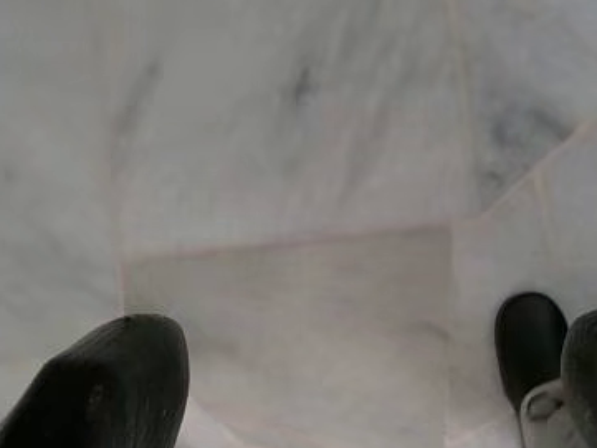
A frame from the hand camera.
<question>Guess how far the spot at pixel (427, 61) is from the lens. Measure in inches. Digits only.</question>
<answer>26.8</answer>
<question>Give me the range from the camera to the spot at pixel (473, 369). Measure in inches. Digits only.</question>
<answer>25.5</answer>
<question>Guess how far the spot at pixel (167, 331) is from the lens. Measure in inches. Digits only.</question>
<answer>3.8</answer>
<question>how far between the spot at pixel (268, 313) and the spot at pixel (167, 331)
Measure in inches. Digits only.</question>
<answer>23.7</answer>
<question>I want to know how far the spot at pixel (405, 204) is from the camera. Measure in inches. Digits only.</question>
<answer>26.5</answer>
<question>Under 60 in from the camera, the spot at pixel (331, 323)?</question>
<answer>yes</answer>
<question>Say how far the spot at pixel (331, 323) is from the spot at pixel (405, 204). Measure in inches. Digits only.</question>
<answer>5.6</answer>
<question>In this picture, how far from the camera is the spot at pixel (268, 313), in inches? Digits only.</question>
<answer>27.3</answer>
